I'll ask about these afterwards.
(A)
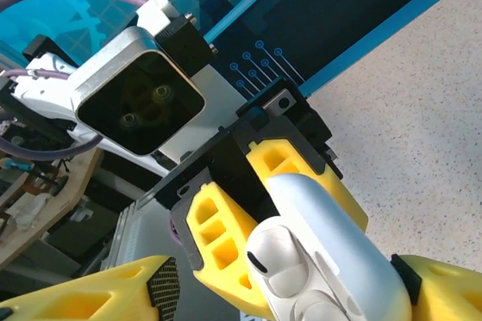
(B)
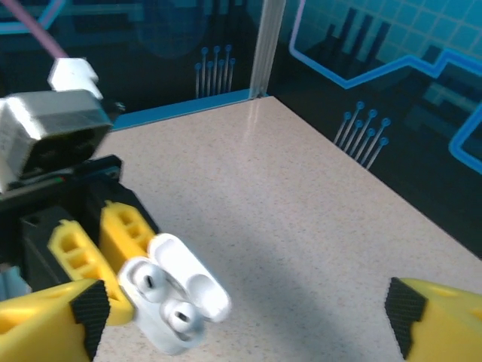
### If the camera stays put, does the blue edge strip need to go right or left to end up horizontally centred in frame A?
Left.

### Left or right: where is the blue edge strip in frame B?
Left.

